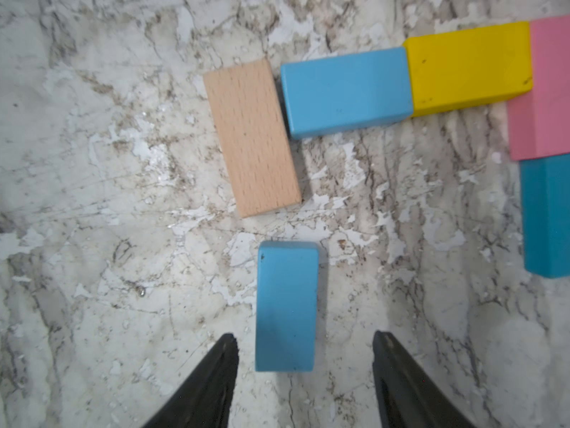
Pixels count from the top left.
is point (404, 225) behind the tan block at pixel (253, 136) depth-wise Yep.
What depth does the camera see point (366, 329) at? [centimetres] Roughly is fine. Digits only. 13
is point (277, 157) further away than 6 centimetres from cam Yep.
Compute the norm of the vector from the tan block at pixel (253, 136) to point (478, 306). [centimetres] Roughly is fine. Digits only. 15
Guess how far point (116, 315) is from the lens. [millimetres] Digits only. 126
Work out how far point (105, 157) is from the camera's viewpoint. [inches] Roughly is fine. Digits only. 5
